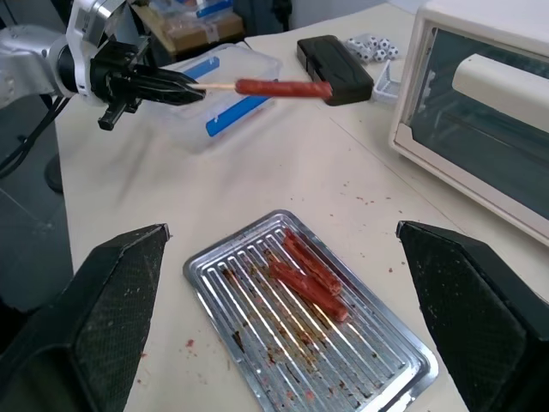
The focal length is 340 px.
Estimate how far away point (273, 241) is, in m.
0.38
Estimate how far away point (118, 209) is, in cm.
42.8
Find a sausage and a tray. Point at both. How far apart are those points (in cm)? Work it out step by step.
Sausage: at (298, 251), depth ≈ 35.3 cm
Tray: at (302, 360), depth ≈ 29.2 cm
Gap in the image plane ≈ 8.7 cm
Depth gap = 35.3 - 29.2 = 6.1 cm
Distance = √(gap in the image plane² + depth gap²) = √(8.7² + 6.1²) = 10.6 cm
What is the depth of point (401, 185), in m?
0.43
